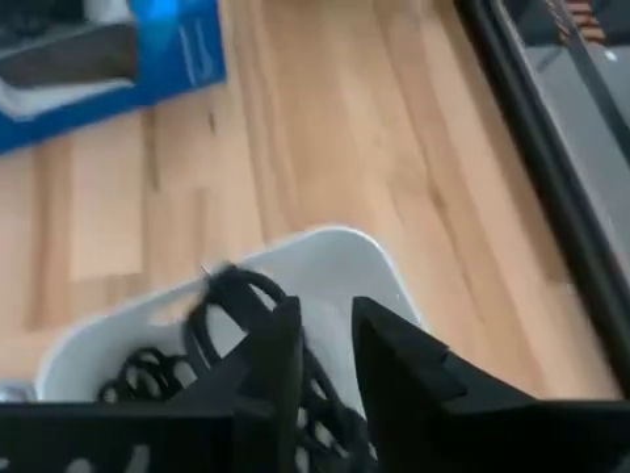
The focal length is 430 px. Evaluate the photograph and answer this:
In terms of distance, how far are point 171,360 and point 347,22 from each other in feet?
0.899

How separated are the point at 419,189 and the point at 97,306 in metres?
0.206

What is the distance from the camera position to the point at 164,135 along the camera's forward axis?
27.4 cm

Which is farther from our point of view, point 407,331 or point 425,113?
point 425,113

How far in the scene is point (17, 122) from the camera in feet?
0.798

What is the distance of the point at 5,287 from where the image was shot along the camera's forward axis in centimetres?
22.8

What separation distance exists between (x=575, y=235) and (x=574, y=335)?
0.060m

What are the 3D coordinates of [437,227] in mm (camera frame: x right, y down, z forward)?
(76, -5, 269)

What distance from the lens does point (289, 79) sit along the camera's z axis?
0.991 ft

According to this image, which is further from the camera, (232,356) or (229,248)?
(229,248)

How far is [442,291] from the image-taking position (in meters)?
0.253

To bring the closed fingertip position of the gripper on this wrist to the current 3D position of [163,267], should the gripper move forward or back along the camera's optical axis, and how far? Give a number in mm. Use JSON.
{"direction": "forward", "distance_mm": 132}

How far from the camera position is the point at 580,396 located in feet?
0.784

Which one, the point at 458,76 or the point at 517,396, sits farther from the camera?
the point at 458,76

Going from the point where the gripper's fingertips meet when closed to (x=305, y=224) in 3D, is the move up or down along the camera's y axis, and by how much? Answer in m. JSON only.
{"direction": "up", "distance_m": 0.027}

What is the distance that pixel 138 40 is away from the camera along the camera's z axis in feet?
0.783

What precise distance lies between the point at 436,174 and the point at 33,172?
0.258 meters

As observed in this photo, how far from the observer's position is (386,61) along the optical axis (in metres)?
0.318

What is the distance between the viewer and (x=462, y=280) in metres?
0.257

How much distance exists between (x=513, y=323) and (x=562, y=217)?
77 millimetres

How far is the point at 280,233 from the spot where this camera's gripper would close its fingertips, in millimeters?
150

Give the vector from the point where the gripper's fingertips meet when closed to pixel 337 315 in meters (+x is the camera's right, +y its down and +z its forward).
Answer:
(0.008, 0.025, 0.130)

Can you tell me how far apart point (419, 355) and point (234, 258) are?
185 millimetres

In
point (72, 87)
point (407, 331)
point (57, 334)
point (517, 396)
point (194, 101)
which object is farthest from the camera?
point (194, 101)

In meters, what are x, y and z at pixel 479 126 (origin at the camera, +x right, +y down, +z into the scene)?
(0.114, -0.076, 0.302)

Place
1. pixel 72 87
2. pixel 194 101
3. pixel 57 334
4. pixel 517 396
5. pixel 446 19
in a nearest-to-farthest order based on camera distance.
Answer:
pixel 517 396, pixel 57 334, pixel 72 87, pixel 194 101, pixel 446 19

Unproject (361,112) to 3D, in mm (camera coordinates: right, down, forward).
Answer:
(32, -86, 297)
